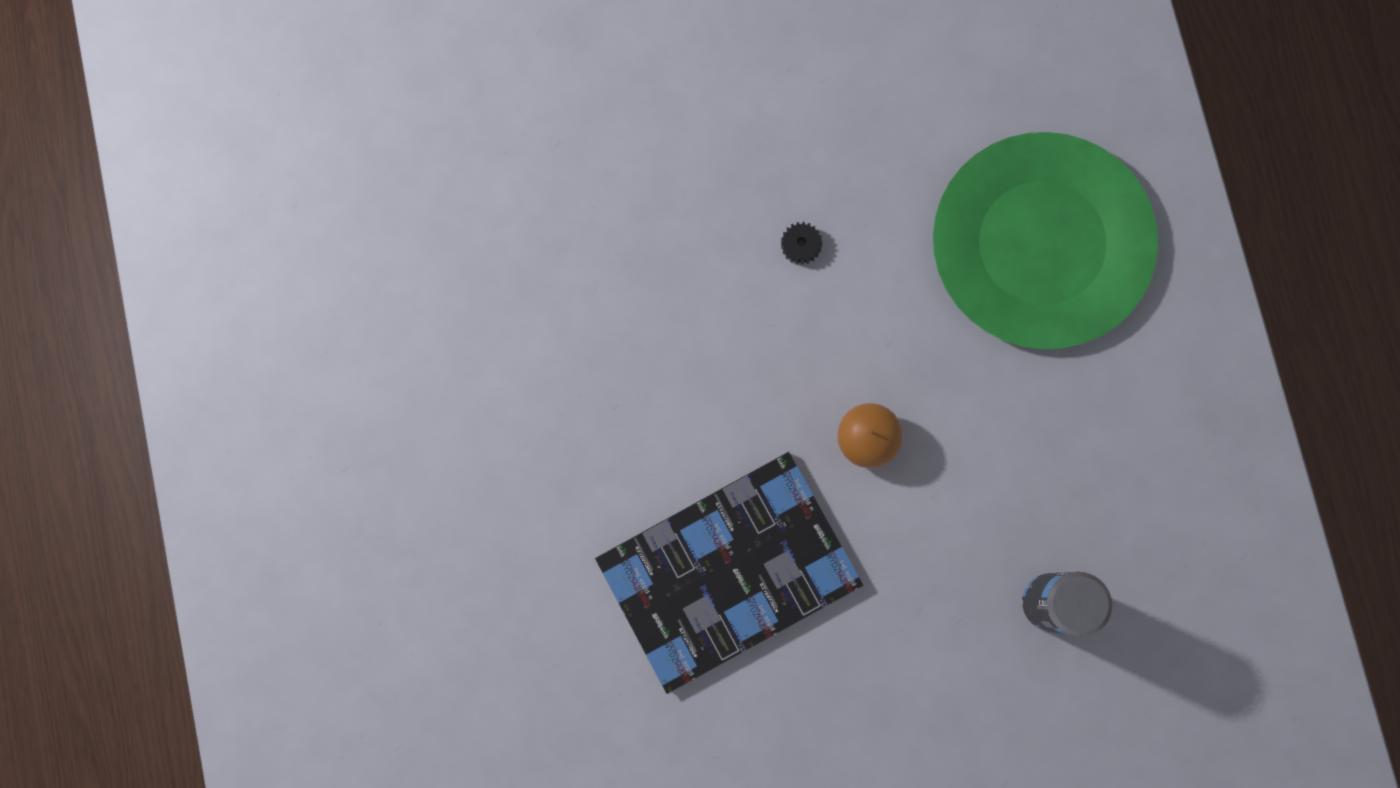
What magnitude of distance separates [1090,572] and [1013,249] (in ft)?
1.01

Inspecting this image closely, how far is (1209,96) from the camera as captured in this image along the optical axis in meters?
2.14

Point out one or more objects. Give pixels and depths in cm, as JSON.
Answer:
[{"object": "plate", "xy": [1045, 240], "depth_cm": 134.8}, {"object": "can", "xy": [1067, 603], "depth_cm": 117.5}]

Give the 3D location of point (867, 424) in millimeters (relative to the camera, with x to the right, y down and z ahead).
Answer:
(150, 27, 1284)

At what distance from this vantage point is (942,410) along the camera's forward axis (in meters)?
1.34

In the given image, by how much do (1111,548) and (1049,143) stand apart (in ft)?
1.25

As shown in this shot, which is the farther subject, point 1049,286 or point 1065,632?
point 1049,286

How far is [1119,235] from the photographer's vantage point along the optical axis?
1340mm

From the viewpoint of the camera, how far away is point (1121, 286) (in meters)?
1.33

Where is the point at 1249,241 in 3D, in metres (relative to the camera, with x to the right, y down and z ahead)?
(0.811, -0.225, 2.112)

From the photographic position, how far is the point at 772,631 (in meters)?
1.30

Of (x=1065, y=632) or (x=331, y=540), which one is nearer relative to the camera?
(x=1065, y=632)

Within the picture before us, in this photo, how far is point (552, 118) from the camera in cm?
139.5

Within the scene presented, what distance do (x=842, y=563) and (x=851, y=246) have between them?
0.986ft

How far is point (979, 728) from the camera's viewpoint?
1296 mm

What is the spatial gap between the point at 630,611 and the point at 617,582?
2.9cm

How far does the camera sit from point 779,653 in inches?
51.76
